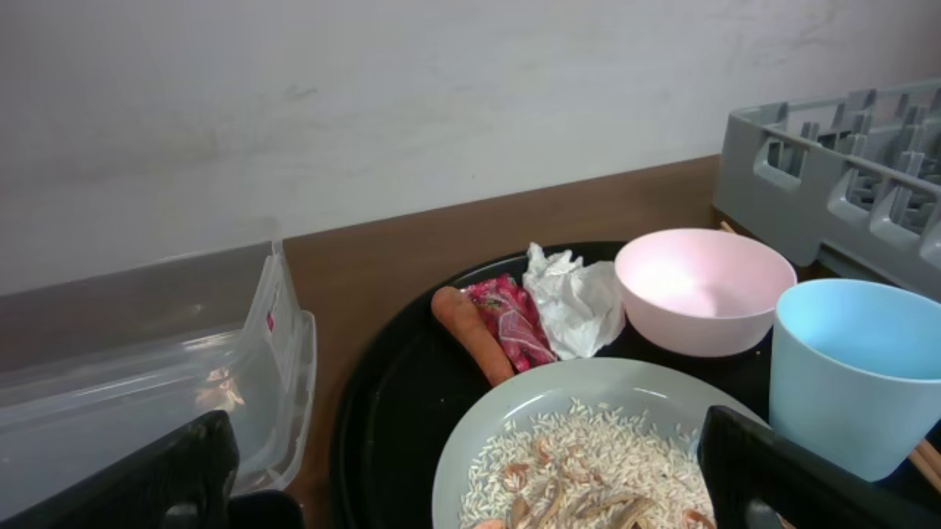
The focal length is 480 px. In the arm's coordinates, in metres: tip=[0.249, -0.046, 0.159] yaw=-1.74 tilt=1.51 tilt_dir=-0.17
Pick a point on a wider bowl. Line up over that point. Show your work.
Wider bowl: pixel (588, 440)
Going straight down, the gripper lands: below the image
Error right in the image ≈ 0.051 m
Error up in the image ≈ 0.128 m
Image right, in the arm's axes = (cos(yaw), sin(yaw)) = (cos(-1.74), sin(-1.74)) = (-0.168, -0.986)
Image up, in the arm's axes = (-sin(yaw), cos(yaw)) = (0.986, -0.168)
Move = error right × image right + error up × image up = 0.051 × (-0.168, -0.986) + 0.128 × (0.986, -0.168) = (0.118, -0.072) m
New position = tip + move = (0.249, -0.046) + (0.118, -0.072) = (0.367, -0.118) m
Length of the move = √(0.118² + (-0.072)²) = 0.138 m
Lined up to begin with (within 0.02 m)? 0.138 ≥ 0.02, so no
